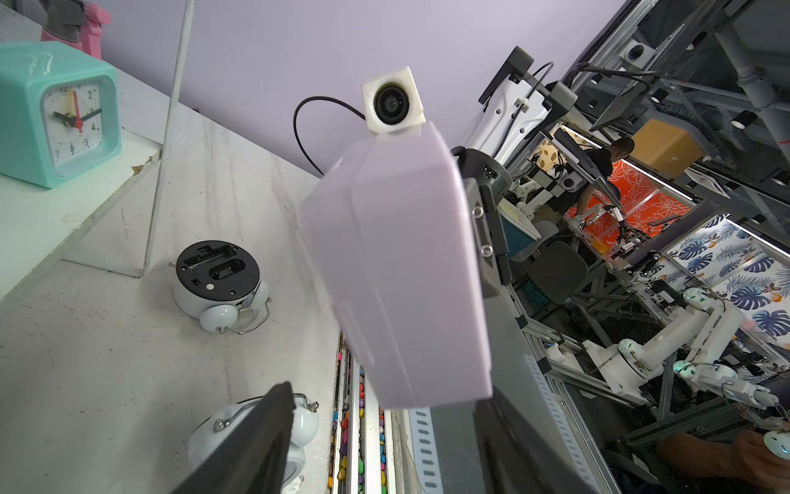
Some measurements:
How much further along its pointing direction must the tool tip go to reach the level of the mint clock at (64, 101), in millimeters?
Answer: 111 mm
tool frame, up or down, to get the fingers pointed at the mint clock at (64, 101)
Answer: up
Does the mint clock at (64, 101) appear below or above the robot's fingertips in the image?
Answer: above
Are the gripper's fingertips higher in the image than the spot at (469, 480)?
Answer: yes
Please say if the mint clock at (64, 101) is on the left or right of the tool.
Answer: left
